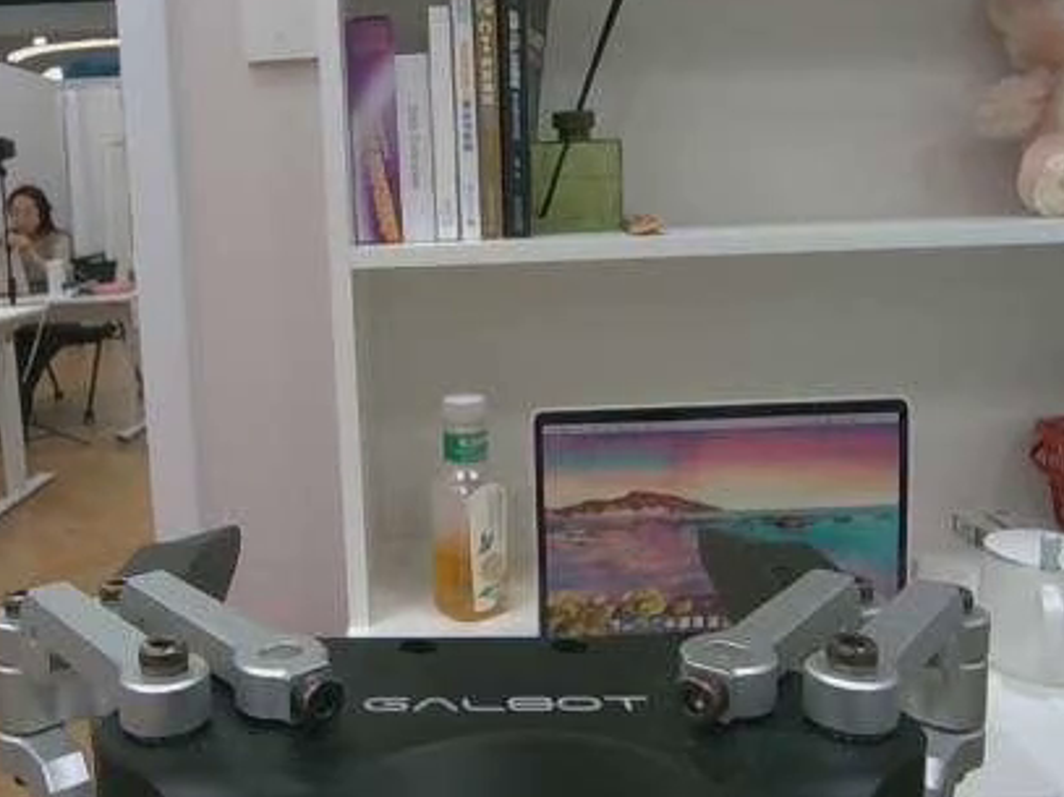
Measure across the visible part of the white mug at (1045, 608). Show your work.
Real span ~ 11.5 cm
Endpoints: (1045, 531), (1045, 683)
Span in pixels = 683 - 531 = 152 px
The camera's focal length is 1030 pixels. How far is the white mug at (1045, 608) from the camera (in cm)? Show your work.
Depth = focal length * real span / span in pixels = 1030 * 11.5 / 152 = 77.9 cm
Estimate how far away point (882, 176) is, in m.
1.109
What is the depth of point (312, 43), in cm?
110.5
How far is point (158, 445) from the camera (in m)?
1.161
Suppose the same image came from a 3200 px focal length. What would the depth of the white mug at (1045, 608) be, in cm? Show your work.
Depth = focal length * real span / span in pixels = 3200 * 11.5 / 152 = 242.1 cm
